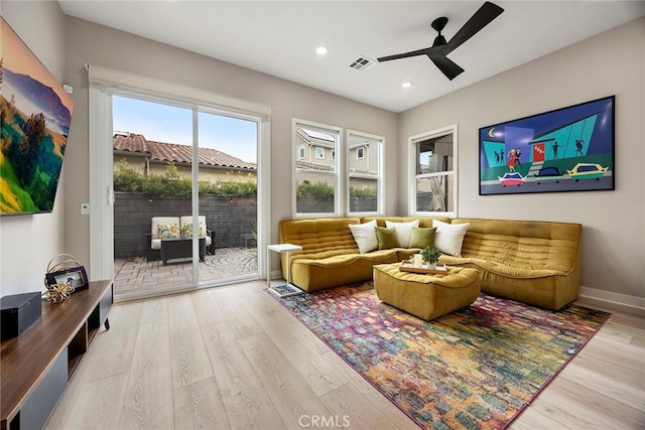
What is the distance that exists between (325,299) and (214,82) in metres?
3.16

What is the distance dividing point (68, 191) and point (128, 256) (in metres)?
0.88

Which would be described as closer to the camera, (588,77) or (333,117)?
(588,77)

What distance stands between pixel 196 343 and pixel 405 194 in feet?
14.5

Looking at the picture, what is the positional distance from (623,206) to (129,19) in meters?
5.62

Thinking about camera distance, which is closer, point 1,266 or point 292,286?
point 1,266

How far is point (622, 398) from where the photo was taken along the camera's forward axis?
1.48 m

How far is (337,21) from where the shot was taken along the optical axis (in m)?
2.68

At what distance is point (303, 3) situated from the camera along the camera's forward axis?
2439 mm

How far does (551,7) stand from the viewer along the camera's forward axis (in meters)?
2.49

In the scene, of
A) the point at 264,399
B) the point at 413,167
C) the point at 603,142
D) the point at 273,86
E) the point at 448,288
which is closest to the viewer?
the point at 264,399

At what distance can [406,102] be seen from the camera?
479cm

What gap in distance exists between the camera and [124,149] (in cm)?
293

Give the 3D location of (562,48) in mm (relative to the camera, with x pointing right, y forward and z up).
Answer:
(2957, 3133, 2046)

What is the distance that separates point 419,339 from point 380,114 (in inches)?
168

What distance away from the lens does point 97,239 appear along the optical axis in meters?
2.73

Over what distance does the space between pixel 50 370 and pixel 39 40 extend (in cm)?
253

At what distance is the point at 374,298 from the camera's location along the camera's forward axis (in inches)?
120

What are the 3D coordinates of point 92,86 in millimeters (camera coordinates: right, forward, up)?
(-2422, 2678, 1356)

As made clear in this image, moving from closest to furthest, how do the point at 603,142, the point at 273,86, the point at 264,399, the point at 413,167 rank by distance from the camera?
the point at 264,399
the point at 603,142
the point at 273,86
the point at 413,167

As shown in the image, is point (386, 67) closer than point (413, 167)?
Yes

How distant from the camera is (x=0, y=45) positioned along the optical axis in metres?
1.37

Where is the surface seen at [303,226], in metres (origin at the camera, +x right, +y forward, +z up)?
(-0.29, 3.89, -0.17)
